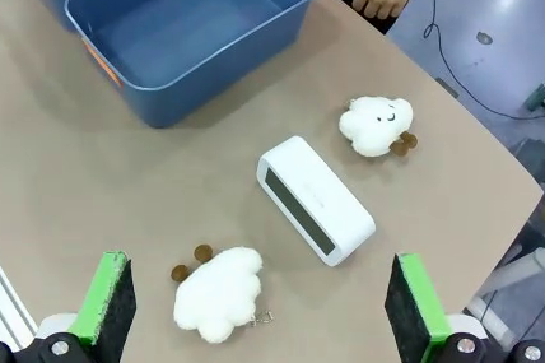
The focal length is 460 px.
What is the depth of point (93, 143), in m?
0.541
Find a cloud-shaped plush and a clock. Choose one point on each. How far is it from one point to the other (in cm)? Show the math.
Cloud-shaped plush: at (215, 299), depth ≈ 43.3 cm
Clock: at (315, 200), depth ≈ 45.2 cm
Difference in the image plane ≈ 13.7 cm
Depth difference = 45.2 − 43.3 = 1.9 cm
Total distance = √(difference in the image plane² + depth difference²) = √(13.7² + 1.9²) = 13.8 cm
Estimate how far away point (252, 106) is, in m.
0.579
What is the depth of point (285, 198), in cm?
48.3
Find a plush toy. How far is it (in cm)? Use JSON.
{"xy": [375, 124], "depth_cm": 52.7}
